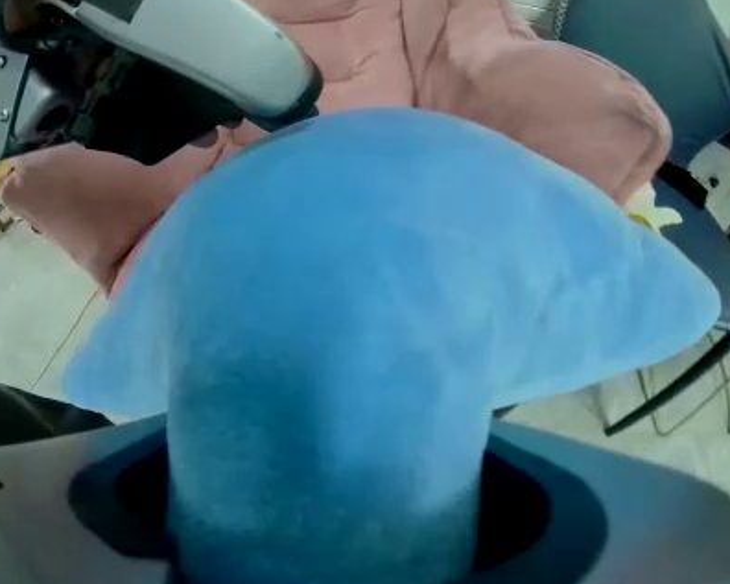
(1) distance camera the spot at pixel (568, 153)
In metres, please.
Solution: Its depth is about 0.170 m.
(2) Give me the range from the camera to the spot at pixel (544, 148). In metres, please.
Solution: Roughly 0.180 m from the viewpoint.
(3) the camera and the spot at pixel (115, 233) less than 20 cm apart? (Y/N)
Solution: N.
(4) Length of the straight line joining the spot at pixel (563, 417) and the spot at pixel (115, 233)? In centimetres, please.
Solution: Roughly 87.4 cm in a straight line.
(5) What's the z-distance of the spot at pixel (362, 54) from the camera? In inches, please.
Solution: It's about 17.3 in away.
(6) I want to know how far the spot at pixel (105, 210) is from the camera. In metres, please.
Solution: Maybe 0.222 m.
